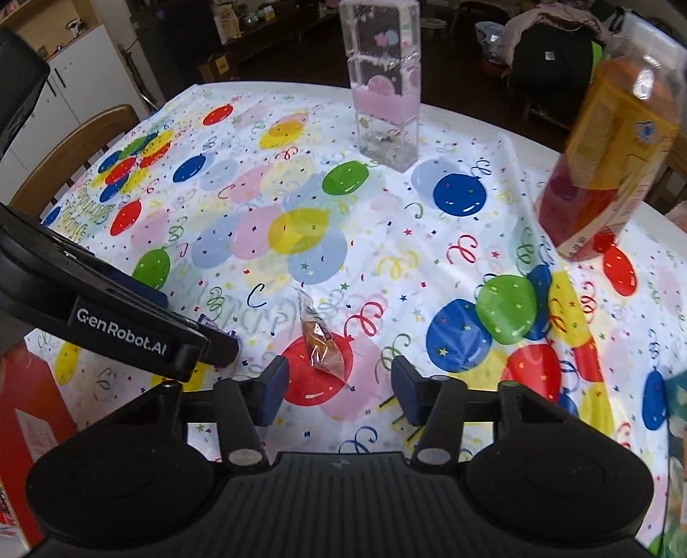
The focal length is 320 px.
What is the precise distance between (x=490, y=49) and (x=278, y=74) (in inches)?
58.68

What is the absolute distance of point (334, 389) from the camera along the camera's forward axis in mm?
182

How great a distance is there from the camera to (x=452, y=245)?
0.722 ft

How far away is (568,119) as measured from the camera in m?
1.126

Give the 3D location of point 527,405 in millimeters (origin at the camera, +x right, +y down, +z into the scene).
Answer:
(52, 33, 73)

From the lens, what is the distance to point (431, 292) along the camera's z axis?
0.204m

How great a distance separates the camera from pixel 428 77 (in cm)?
168.9

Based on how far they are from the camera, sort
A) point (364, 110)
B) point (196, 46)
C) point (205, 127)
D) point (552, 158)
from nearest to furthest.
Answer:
point (364, 110) < point (552, 158) < point (205, 127) < point (196, 46)

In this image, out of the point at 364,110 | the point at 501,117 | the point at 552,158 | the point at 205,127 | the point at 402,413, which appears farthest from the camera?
the point at 501,117

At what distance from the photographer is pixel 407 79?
0.188m

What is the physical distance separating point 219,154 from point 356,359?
26.4cm

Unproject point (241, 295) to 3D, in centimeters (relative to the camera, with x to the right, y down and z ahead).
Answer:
(-7.0, 0.7, 22.2)

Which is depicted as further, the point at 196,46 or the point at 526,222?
the point at 196,46

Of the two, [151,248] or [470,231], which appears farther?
[151,248]

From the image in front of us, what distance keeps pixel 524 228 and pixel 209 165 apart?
304mm

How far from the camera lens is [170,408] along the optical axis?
0.070 metres

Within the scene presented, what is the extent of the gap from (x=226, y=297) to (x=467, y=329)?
0.166 m

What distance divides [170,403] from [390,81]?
23.1cm

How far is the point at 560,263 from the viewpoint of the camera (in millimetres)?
189

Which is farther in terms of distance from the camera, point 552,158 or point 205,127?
point 205,127

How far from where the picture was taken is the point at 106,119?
0.466 meters

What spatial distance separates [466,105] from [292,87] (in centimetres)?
154.0

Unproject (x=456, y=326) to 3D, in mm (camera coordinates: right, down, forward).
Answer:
(73, 25, 191)
